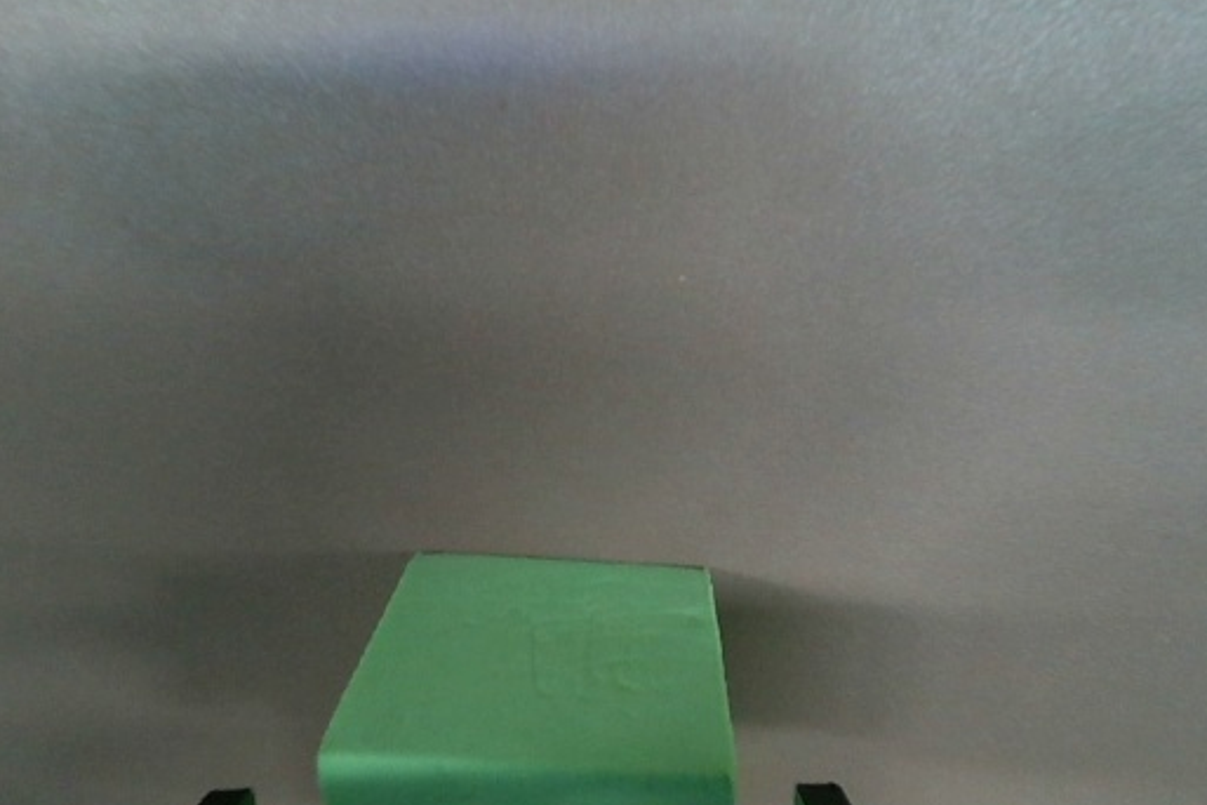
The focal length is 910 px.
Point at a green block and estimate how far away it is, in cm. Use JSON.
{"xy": [528, 756], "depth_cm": 12.0}
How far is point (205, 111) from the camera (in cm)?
15.0
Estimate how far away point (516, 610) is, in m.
0.157
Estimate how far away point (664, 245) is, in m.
0.151
